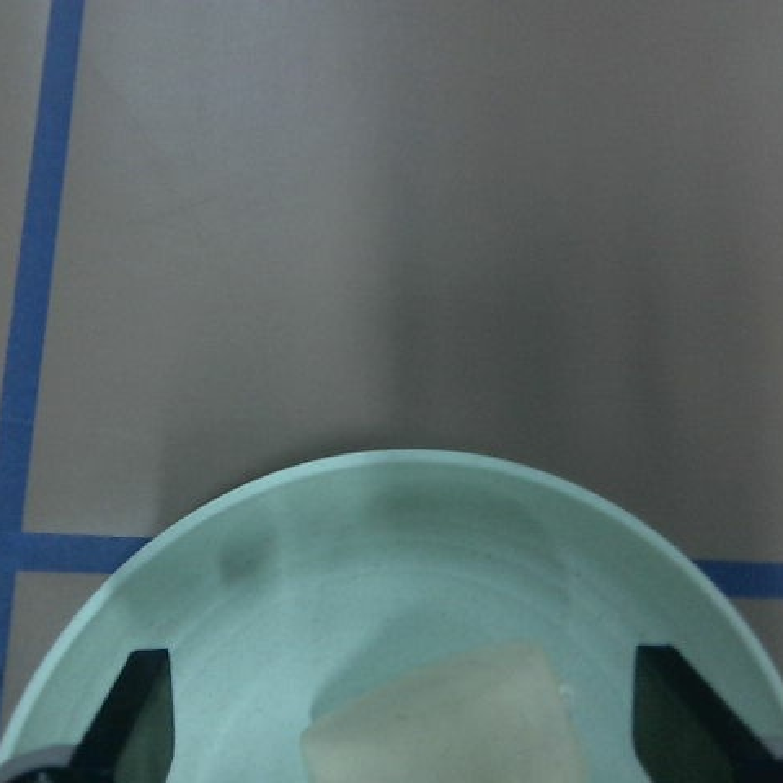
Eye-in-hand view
camera to the pale green plate at (340,571) distance pls
Around 7.6 inches.

Looking down from my wrist, is the pale green plate at (340,571) off to my left? Answer yes or no.
Yes.

